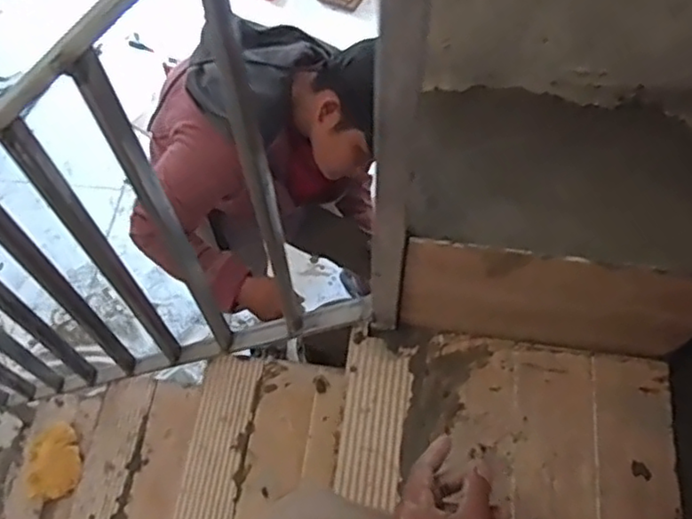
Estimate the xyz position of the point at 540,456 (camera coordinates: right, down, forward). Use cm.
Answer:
(24.6, 24.9, 81.6)

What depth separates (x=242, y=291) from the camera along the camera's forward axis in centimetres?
110.9

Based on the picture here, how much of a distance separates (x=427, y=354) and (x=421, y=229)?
255 mm

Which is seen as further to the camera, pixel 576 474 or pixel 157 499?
pixel 157 499

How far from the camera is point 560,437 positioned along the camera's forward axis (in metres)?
0.823

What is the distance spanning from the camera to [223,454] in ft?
3.495

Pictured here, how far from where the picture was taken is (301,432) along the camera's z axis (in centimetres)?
107.9

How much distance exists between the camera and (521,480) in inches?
31.71

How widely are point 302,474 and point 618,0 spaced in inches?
31.74

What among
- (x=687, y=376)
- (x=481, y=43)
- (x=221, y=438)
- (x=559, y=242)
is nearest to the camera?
(x=559, y=242)

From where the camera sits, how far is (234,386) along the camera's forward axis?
3.676ft

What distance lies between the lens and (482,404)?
0.846m

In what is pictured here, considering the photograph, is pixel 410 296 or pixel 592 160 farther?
pixel 410 296

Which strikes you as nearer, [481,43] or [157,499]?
[481,43]

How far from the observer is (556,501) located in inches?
31.24

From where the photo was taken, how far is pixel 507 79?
83.3 cm

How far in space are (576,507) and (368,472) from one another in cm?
25.8

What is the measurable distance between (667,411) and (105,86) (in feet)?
2.532

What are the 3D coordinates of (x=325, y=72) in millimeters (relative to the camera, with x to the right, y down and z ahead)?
(-34, -309, 1063)

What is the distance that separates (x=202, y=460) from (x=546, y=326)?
1.964 ft

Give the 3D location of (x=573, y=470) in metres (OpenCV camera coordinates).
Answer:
(0.285, 0.264, 0.808)

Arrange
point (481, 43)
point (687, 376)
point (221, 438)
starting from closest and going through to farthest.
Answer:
point (481, 43)
point (687, 376)
point (221, 438)

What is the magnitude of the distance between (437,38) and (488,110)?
0.397 feet
